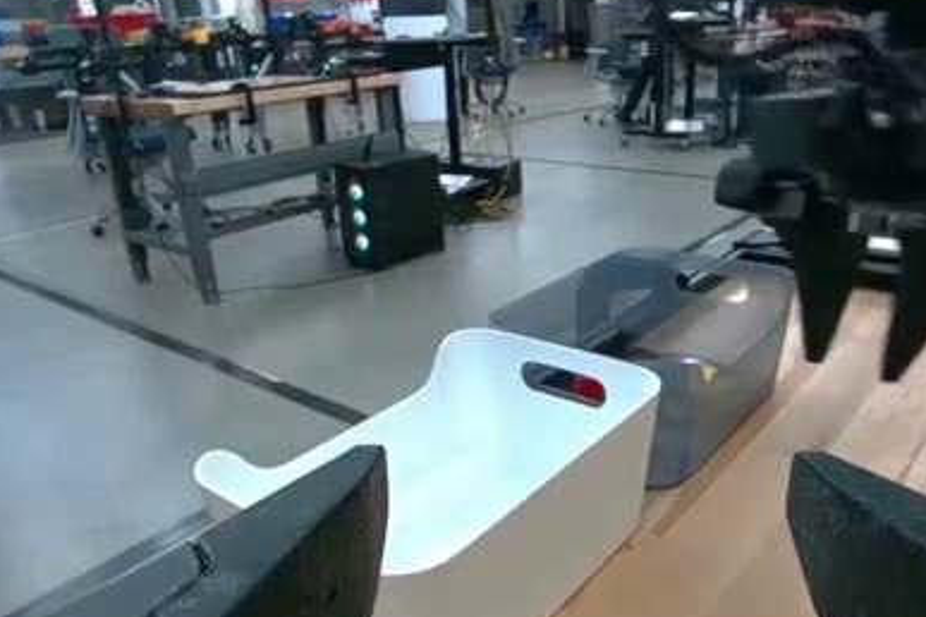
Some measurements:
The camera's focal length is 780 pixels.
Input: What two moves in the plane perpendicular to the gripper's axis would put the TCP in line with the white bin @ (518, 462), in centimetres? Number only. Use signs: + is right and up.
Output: -1.9, -15.4
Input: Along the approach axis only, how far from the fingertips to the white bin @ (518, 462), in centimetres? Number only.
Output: 30.9
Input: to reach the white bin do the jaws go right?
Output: No.
